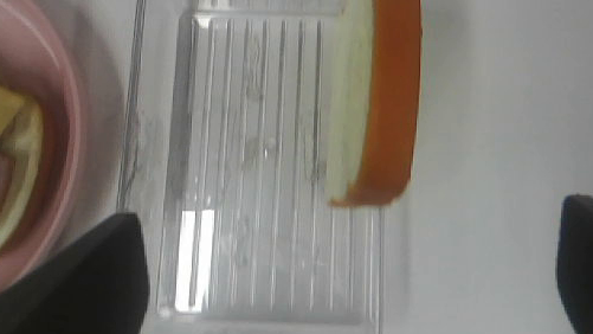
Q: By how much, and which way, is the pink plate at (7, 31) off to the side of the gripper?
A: Left: 0.192 m.
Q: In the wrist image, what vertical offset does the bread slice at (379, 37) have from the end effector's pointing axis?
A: Up: 0.015 m.
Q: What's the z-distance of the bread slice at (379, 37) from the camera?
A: Around 0.211 m.
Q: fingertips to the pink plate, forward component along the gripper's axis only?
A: Around 0.243 m.
